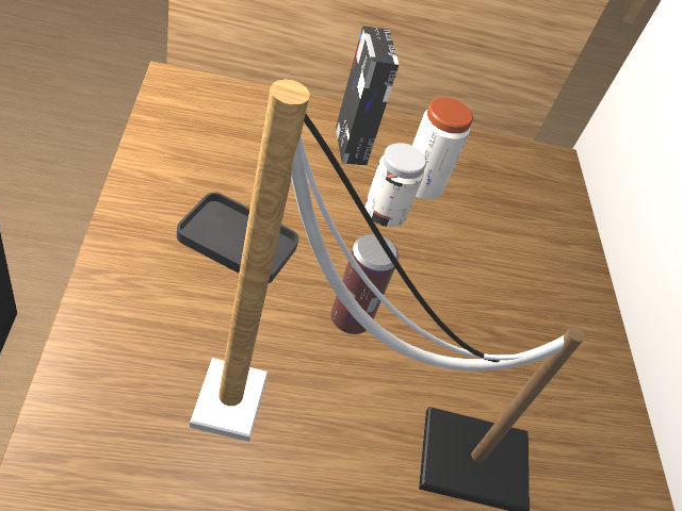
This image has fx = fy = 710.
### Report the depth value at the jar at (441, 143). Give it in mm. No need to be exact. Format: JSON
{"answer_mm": 978}

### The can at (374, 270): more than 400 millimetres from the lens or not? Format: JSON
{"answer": true}

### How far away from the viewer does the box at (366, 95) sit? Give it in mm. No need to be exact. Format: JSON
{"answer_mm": 985}

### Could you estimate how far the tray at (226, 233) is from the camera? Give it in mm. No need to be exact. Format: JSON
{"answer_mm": 939}

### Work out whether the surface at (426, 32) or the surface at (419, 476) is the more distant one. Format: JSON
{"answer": "surface at (426, 32)"}

